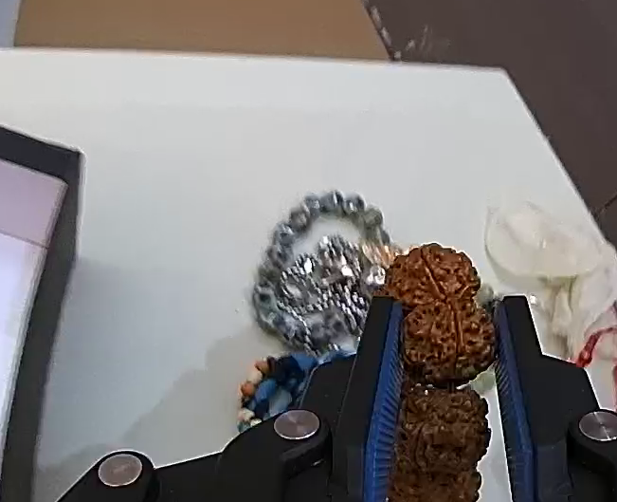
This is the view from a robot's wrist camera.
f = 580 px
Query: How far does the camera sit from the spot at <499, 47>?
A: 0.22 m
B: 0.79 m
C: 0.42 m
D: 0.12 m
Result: B
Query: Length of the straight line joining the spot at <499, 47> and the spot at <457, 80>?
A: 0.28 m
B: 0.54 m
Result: B
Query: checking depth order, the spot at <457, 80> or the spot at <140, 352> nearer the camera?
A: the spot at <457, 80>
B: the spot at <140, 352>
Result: B
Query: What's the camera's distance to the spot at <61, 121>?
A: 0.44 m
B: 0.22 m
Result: B
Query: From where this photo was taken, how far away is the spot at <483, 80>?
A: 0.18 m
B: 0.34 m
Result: B
